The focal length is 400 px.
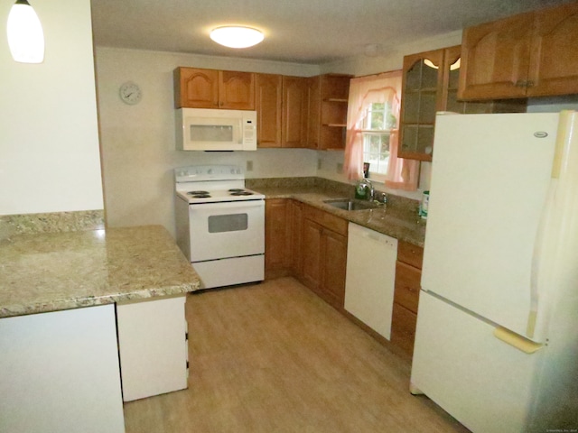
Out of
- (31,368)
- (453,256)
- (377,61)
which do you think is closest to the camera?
(31,368)

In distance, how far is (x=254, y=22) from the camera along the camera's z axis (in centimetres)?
276

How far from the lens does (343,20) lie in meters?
2.66

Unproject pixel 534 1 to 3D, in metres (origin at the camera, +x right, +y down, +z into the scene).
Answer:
(1.33, -1.17, 2.18)

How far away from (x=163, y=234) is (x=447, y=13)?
2.22m

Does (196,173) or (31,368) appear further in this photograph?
(196,173)

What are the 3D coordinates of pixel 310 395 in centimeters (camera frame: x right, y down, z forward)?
(13, 108, 240)

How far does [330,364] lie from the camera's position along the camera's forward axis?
2717mm

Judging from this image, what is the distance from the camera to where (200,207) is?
12.1 feet

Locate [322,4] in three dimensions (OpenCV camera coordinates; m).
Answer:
(0.20, -1.24, 2.34)

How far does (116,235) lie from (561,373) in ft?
7.91

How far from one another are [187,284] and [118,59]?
3.02 meters

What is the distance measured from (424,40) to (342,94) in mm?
1102

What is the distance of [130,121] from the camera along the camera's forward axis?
3979 mm

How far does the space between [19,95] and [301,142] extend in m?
2.76

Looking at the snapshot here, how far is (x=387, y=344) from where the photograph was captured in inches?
114

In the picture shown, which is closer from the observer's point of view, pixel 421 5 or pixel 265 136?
pixel 421 5

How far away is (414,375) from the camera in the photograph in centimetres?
236

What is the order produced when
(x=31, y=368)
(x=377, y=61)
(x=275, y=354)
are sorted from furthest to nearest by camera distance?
(x=377, y=61), (x=275, y=354), (x=31, y=368)

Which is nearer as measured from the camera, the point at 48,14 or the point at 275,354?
the point at 48,14

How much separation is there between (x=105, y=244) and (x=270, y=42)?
222cm

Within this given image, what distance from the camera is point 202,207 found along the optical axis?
12.1 feet

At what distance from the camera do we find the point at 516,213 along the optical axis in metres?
1.70
